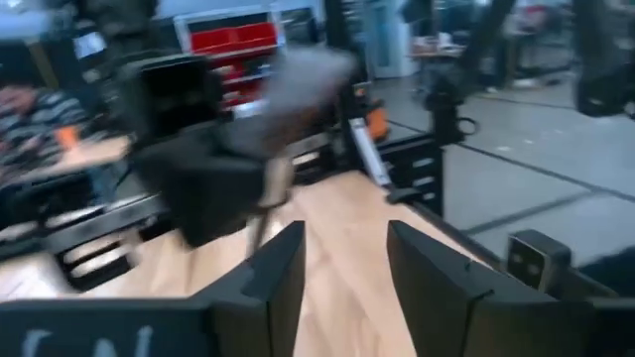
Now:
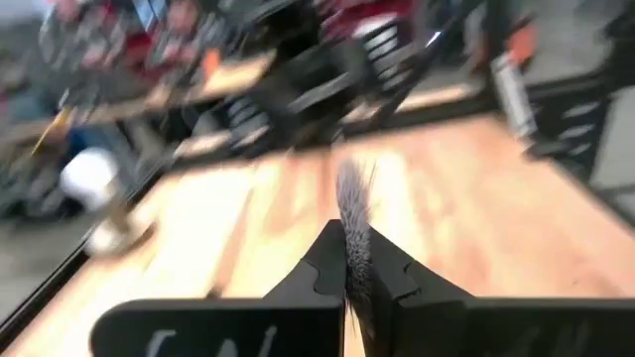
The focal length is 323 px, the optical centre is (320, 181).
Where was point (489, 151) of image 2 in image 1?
[357, 201]
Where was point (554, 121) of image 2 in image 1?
[404, 173]
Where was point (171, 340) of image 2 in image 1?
on the gripper
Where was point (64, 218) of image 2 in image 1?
out of view
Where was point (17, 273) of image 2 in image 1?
out of view
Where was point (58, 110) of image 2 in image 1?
out of view
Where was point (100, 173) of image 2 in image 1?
out of view
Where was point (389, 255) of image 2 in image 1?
on the gripper
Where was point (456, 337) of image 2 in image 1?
on the gripper
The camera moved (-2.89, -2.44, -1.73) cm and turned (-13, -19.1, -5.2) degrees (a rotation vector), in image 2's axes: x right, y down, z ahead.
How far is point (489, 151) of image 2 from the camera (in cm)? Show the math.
Match in image 1: (357, 201)
Lens distortion: small
With the camera's turn undone = (357, 201) rotated by (13, 19.1, 5.2) degrees = (478, 134)
Shift in y = 134 - 151 = -17 px
Pixels from centre = 134 - 181 = -47 px
Depth = (focal length · move down - pixels from centre · move ahead) / shift = (323 · (-2.44) - (-47) · (-1.73)) / (-17) = (-788.12 - 81.31) / (-17) = -869.43 / (-17) = 51.1 cm
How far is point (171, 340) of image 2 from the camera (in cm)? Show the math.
Match in image 1: it moves with the camera, so can't triangulate
Depth ≈ 3.5 cm
